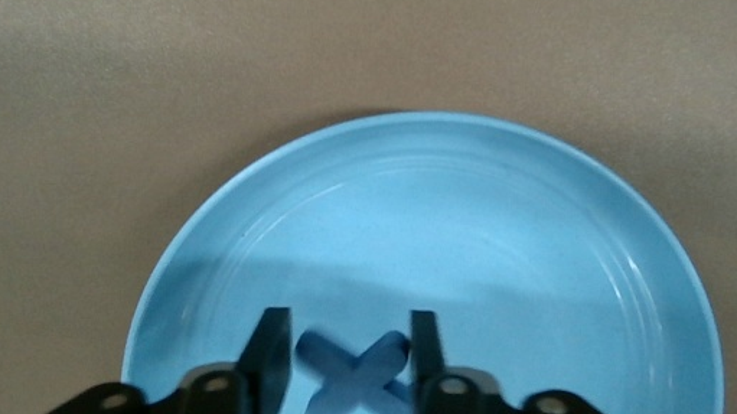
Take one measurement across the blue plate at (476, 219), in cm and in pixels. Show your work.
Actual size ≈ 16.0 cm
Edge pixels: (176, 236), (712, 318)
Apparent size = √((712 - 176)² + (318 - 236)²) = 542 px
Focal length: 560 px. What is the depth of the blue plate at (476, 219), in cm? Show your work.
Depth = focal length × actual size / apparent size = 560 × 16.0 / 542 = 16.5 cm
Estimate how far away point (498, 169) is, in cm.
16.8
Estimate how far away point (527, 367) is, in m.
0.18
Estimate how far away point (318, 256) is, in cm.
17.8
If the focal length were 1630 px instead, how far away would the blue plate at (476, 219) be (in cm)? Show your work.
Depth = focal length × actual size / apparent size = 1630 × 16.0 / 542 = 48.1 cm
